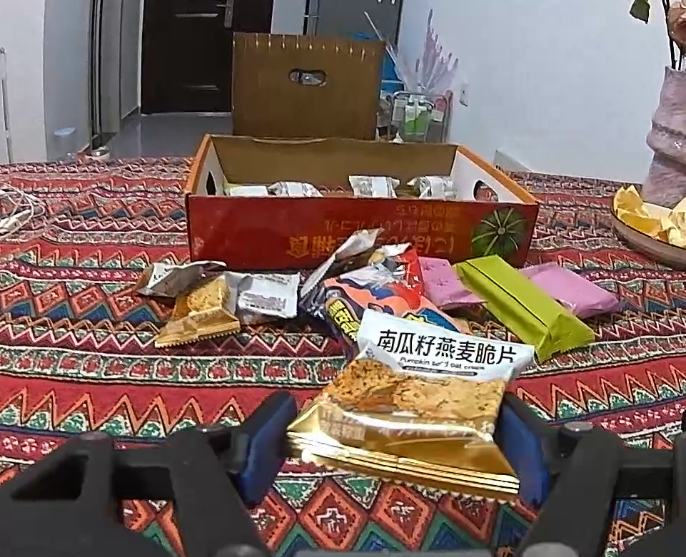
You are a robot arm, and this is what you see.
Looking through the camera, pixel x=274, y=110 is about 4.3ft away.
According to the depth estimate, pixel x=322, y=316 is 1.2ft from the camera.
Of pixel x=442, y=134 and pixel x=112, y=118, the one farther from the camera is pixel x=112, y=118.
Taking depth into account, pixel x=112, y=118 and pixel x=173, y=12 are 3.9ft apart.
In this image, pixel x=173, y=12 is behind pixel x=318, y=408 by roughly 13.3ft.
